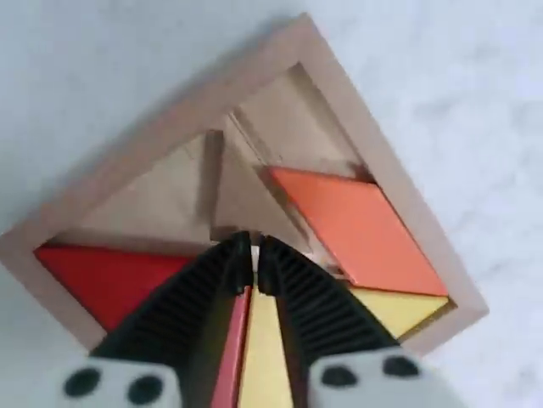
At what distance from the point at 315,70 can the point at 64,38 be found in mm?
78

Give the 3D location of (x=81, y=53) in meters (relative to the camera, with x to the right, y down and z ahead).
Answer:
(-0.062, -0.047, 0.119)

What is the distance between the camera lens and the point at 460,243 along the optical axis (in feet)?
0.441

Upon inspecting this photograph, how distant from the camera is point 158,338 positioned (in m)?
0.087

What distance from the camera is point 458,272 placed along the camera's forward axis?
13.3cm

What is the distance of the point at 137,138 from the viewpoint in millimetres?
121

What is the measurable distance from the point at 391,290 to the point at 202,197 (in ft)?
0.235

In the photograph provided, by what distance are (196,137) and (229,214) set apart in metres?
0.027

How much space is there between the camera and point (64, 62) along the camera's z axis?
120 millimetres

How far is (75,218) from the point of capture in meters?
0.126

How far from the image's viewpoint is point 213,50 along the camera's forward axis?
0.121 meters

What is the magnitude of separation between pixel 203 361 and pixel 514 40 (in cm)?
13.4

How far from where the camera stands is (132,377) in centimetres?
7.5

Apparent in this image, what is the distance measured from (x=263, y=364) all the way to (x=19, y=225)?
0.308 feet

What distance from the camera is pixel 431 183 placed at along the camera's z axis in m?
0.130

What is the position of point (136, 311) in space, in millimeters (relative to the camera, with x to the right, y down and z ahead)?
(-36, 26, 95)

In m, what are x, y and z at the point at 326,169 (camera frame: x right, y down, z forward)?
(0.015, -0.011, 0.126)

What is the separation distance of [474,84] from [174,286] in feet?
0.369
